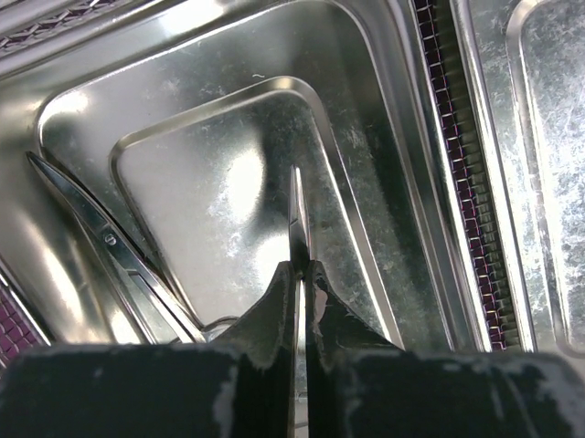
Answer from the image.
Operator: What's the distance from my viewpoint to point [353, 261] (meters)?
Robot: 0.181 m
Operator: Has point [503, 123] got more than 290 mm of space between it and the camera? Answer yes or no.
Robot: No
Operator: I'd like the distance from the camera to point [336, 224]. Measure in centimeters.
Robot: 17.5 cm
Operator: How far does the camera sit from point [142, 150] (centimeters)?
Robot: 16.8 cm
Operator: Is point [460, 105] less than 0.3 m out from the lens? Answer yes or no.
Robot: Yes
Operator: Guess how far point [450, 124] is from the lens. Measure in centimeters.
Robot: 15.2 cm
